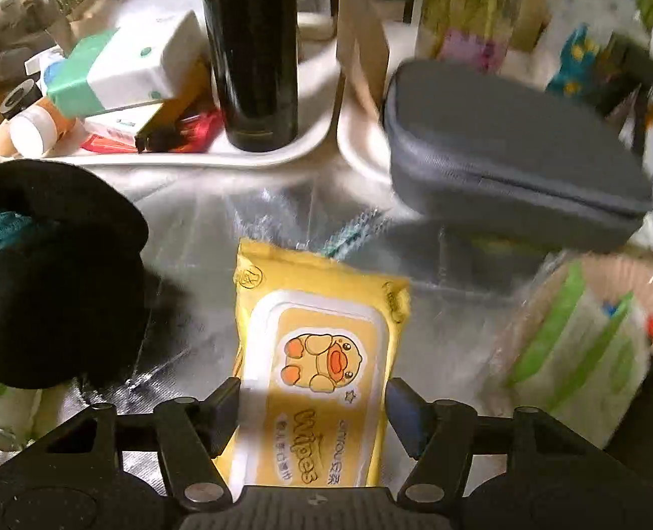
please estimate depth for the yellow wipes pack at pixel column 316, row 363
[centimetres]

approximately 11.7 cm

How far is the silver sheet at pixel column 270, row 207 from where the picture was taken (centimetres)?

approximately 28.6 cm

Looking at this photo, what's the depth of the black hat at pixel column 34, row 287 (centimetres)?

approximately 14.4 cm

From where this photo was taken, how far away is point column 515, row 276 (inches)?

approximately 10.4 in

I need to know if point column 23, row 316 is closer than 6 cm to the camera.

no

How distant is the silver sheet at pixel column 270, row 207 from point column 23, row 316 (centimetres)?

approximately 19.2 cm

